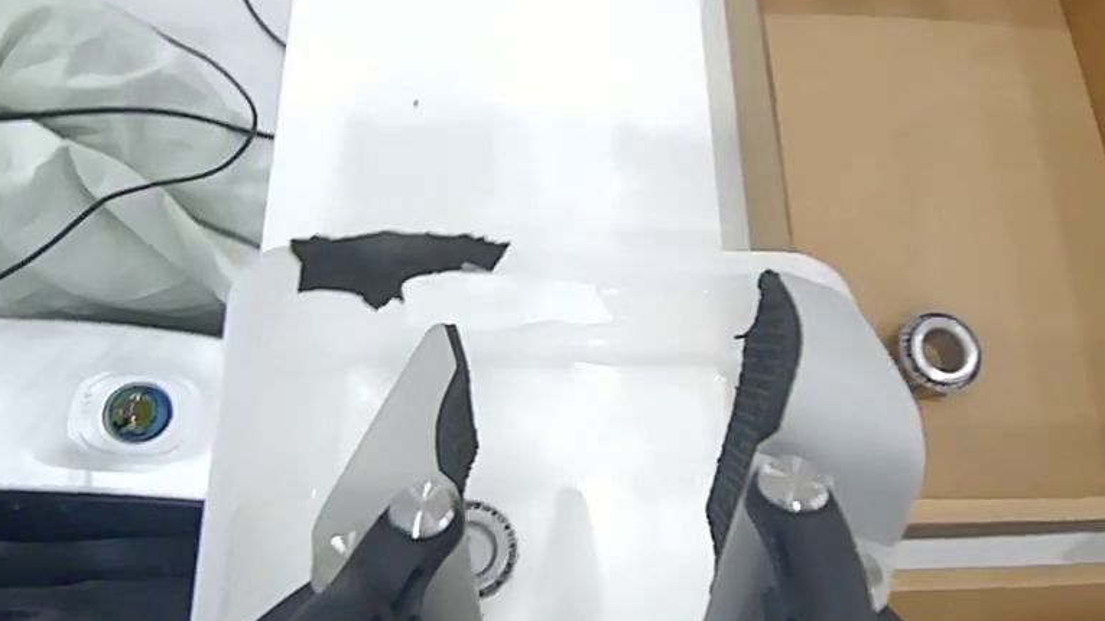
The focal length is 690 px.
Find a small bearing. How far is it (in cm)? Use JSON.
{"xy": [939, 357], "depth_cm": 31.1}
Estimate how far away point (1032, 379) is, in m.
0.31
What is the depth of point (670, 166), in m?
0.34
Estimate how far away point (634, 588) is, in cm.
28.2
